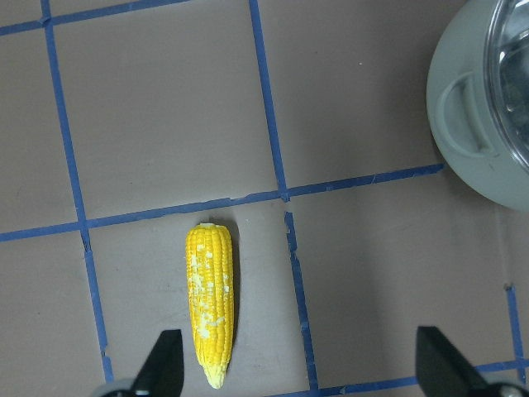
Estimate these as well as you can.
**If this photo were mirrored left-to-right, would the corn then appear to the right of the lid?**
Yes

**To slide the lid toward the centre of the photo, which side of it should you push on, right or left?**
Right

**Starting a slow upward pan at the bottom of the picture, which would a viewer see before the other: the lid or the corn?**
The corn

